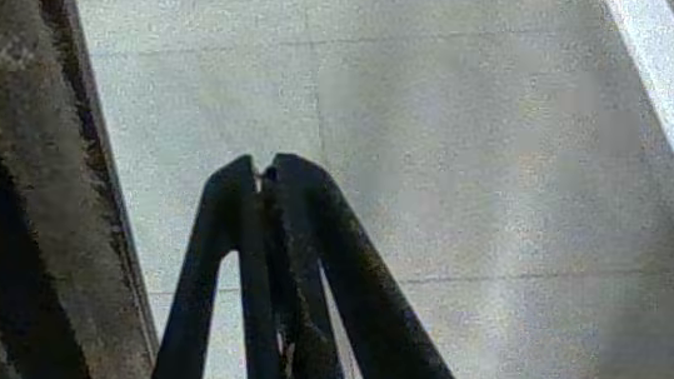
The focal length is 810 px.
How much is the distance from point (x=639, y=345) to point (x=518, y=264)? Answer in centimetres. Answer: 23.3 cm
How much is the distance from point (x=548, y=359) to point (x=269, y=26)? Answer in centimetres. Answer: 91.3 cm
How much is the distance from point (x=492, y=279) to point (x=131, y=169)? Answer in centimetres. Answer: 72.0 cm
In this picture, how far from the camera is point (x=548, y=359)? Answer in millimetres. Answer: 1416 mm
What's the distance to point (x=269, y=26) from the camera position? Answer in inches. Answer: 71.5 in
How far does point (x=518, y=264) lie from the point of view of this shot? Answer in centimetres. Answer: 151.6 cm
